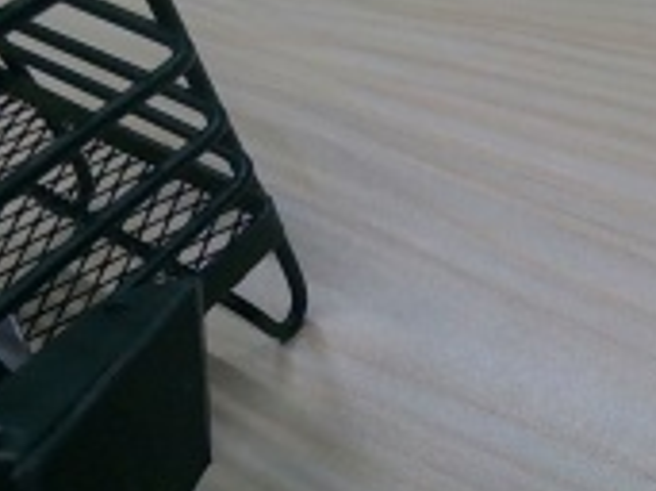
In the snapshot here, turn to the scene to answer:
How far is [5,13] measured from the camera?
0.292 feet

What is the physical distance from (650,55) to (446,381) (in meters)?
0.09

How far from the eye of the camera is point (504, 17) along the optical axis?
20.4 centimetres

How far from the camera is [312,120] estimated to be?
19.4cm

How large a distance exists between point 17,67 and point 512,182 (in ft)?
0.32

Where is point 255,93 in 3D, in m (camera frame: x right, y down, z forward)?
(-0.017, -0.036, 0.206)

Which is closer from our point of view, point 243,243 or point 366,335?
point 243,243

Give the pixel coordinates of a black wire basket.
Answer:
(47, 116)

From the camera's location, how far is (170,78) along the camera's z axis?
0.11m

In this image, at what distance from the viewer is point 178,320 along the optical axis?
0.277ft

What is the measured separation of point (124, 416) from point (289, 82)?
0.471ft

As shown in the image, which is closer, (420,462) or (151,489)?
(151,489)

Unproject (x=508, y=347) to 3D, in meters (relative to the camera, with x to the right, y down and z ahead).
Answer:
(0.031, 0.018, 0.141)

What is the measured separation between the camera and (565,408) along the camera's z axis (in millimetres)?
131

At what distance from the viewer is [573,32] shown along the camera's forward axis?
19.4 centimetres

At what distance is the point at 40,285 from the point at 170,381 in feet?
0.07

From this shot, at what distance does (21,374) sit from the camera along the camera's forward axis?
72 mm

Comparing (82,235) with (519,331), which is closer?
(82,235)
